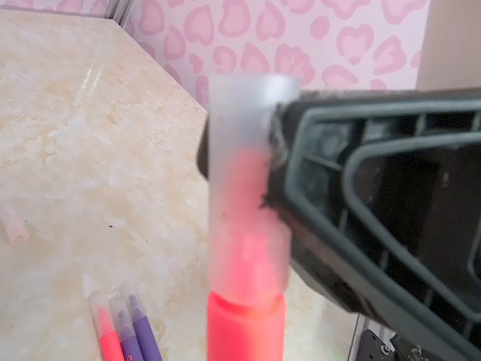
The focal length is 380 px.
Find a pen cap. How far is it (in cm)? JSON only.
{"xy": [99, 304], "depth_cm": 34.6}
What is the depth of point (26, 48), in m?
0.550
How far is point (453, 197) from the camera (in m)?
0.095
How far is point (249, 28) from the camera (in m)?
0.732
